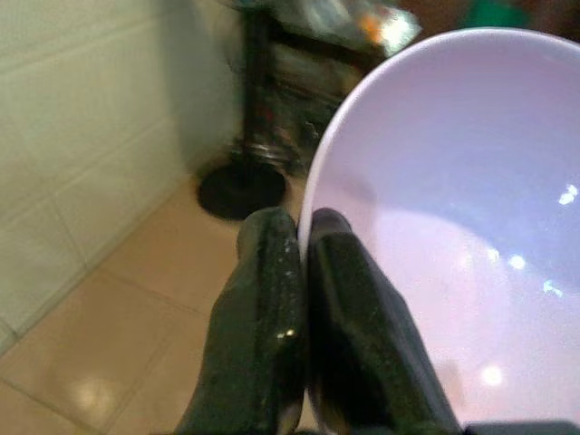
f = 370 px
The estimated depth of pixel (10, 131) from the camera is 632 mm.
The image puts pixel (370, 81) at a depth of 87 mm.
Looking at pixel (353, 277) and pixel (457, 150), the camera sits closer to pixel (353, 277).
